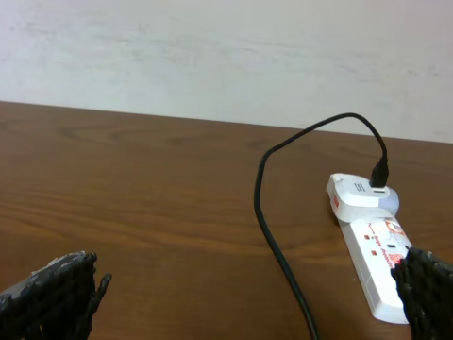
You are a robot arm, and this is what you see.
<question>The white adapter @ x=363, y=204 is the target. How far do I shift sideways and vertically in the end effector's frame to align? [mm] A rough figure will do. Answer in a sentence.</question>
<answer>It's 131 mm to the right and 100 mm down in the gripper's frame.</answer>
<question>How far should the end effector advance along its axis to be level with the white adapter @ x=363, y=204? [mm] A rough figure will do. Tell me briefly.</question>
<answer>213 mm forward.</answer>
